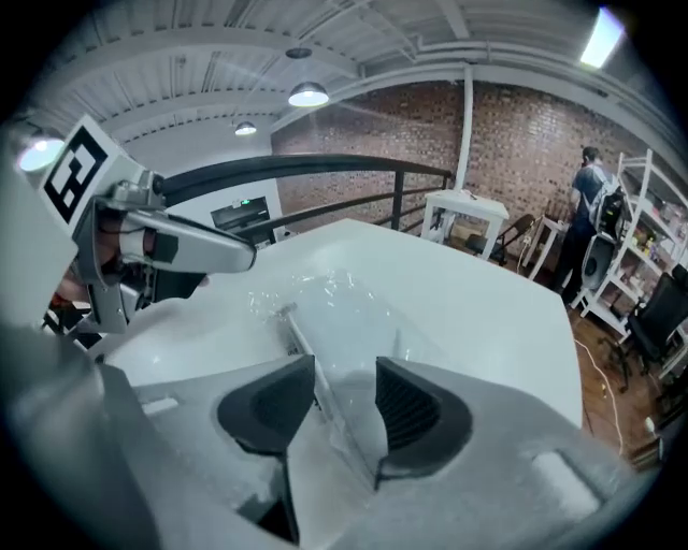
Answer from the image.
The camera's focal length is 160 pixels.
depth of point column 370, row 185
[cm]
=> 285.4 cm
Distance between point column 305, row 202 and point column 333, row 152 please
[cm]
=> 176.3 cm
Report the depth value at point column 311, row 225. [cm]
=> 463.9 cm
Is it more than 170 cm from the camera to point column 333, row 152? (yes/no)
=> yes
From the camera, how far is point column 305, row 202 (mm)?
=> 4378 mm
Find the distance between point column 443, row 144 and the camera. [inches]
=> 67.6 in
